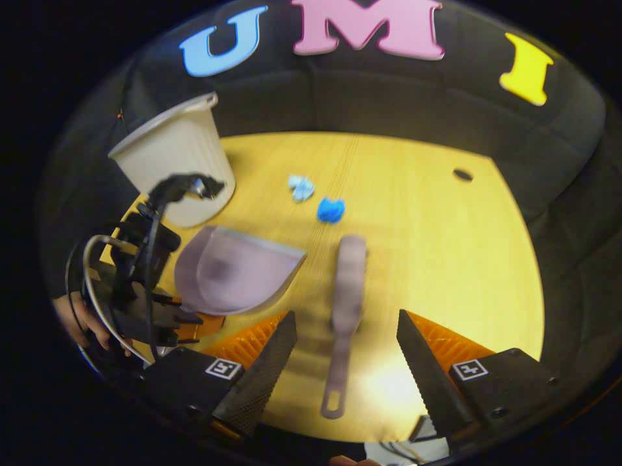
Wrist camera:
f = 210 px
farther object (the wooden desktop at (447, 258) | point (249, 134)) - point (249, 134)
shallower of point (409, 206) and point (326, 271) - point (326, 271)
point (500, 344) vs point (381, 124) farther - point (381, 124)
